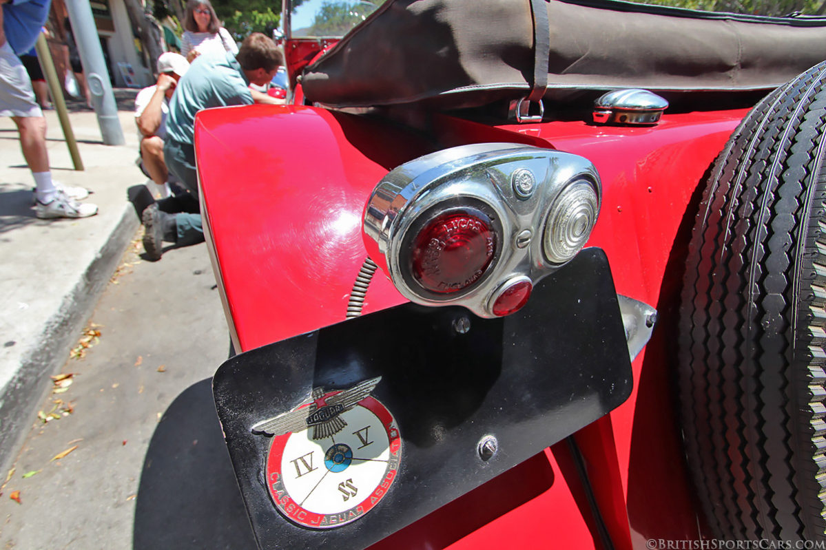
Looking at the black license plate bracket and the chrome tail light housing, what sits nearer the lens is the chrome tail light housing.
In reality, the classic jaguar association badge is 90mm wide.
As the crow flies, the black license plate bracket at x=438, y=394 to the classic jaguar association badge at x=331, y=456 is 88mm.
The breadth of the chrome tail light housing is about 145mm.
